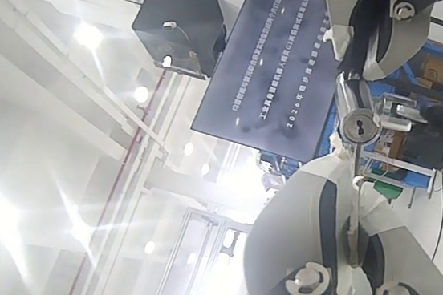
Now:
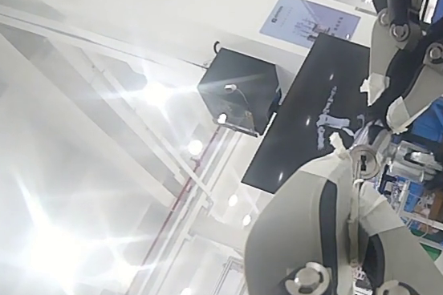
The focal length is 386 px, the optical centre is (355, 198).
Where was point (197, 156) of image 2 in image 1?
[143, 104]
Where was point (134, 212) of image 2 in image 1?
[82, 167]
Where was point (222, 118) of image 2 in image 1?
[167, 61]
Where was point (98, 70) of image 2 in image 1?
[20, 12]
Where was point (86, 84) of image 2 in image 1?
[9, 30]
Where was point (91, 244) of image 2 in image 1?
[41, 204]
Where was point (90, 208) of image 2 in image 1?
[33, 166]
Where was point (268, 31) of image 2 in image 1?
out of view
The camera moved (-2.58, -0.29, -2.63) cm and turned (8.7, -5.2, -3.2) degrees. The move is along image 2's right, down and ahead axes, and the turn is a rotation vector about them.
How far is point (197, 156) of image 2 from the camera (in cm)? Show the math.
Match in image 1: (143, 104)
Lens distortion: too large to triangulate
Estimated depth: about 565.6 cm
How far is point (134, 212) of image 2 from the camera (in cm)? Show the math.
Match in image 1: (82, 167)
Lens distortion: too large to triangulate
Estimated depth: about 554.3 cm
